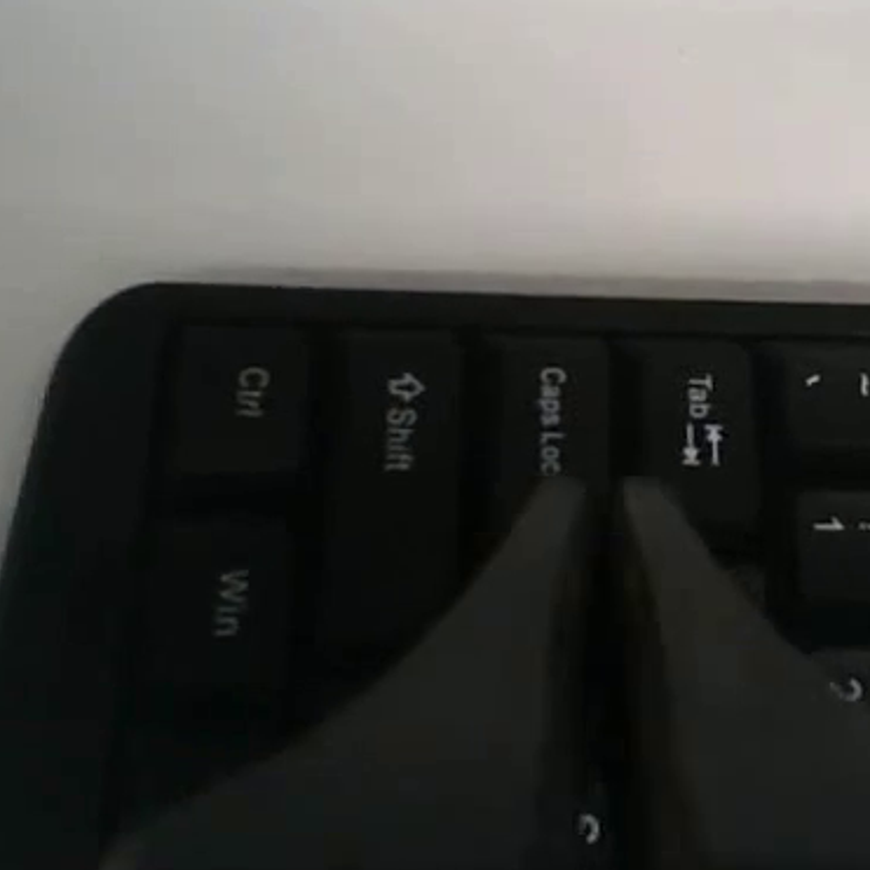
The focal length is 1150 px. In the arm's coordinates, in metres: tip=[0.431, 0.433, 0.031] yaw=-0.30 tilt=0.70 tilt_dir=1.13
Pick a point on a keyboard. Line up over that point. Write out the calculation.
Keyboard: at (284, 404)
Where the gripper would land: (553, 637)
Gap right in the picture ≈ -0.037 m
Gap up in the picture ≈ 0.027 m
Picture right, in the arm's axes = (cos(yaw), sin(yaw)) = (cos(-0.30), sin(-0.30)) = (0.955, -0.296)
Picture up, in the arm's axes = (-sin(yaw), cos(yaw)) = (0.296, 0.955)
Move = gap right * picture right + gap up * picture up = -0.037 * (0.955, -0.296) + 0.027 * (0.296, 0.955) = (-0.027, 0.037) m
New position = tip + move = (0.431, 0.433) + (-0.027, 0.037) = (0.404, 0.470) m
Distance to move = sqrt((-0.027)^2 + 0.037^2) = 0.046 m
Lined up before the move (within 0.02 m)? 0.046 >= 0.02, so no
